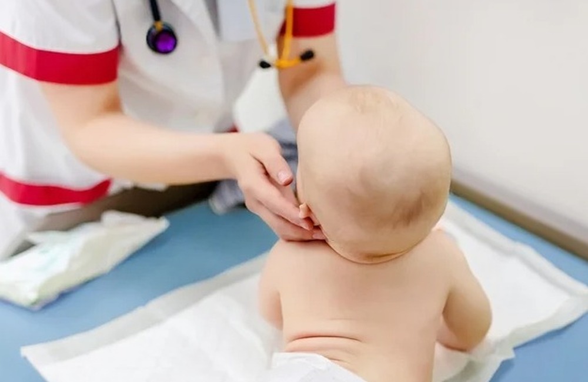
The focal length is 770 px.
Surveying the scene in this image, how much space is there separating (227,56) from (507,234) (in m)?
0.44

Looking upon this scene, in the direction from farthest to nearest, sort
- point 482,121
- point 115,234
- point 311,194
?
point 482,121 → point 115,234 → point 311,194

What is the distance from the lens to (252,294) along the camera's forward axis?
0.92 metres

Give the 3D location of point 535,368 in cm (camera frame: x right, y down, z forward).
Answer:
(26, 19, 84)

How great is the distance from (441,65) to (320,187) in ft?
2.10

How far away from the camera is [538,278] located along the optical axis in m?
0.95

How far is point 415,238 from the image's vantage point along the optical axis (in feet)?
2.03

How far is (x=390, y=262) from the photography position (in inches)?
26.7

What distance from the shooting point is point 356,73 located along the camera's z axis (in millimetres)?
1363

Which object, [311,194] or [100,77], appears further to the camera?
[100,77]

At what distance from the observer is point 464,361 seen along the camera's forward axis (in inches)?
32.0

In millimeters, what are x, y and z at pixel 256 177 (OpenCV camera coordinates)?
(-36, -13, 735)

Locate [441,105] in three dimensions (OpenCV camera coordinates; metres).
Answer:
(0.23, -0.13, 1.20)

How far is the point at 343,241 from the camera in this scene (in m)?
0.63

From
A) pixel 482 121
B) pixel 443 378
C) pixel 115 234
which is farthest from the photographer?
pixel 482 121

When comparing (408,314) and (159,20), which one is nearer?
(408,314)

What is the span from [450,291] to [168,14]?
441 mm

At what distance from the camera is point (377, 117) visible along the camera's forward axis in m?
0.58

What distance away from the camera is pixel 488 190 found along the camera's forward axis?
1.11 m

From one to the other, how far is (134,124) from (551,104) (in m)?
0.56

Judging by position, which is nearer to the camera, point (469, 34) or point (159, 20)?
point (159, 20)

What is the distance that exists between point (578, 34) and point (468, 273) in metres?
0.40

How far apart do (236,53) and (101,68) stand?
0.21 m
